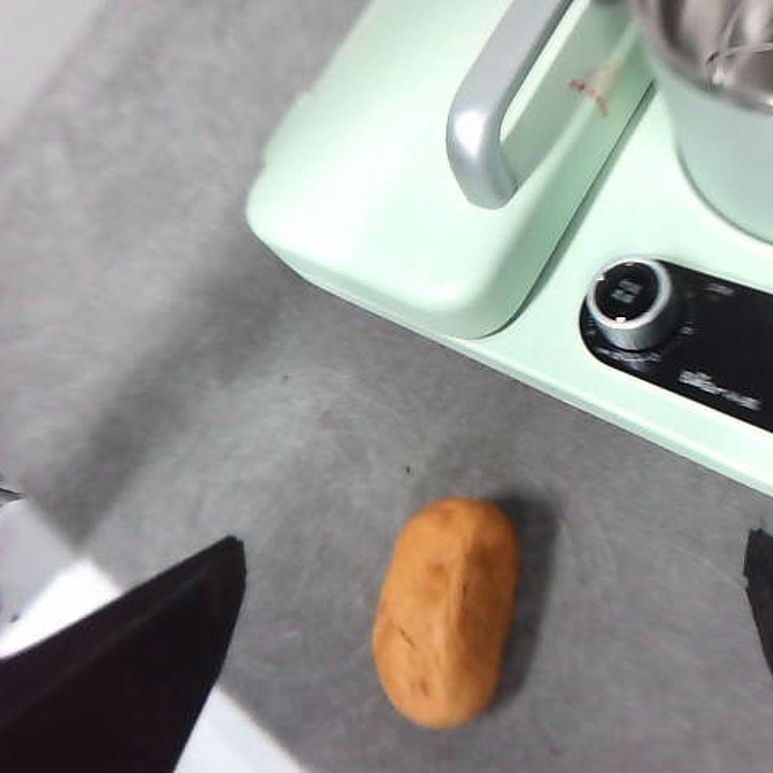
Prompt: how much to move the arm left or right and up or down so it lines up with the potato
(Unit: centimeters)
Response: 1.8 to the left, 11.0 down

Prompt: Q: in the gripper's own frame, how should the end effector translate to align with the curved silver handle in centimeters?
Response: 0.2 to the right, 8.4 up

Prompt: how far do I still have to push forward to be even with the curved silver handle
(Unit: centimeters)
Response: 20.8

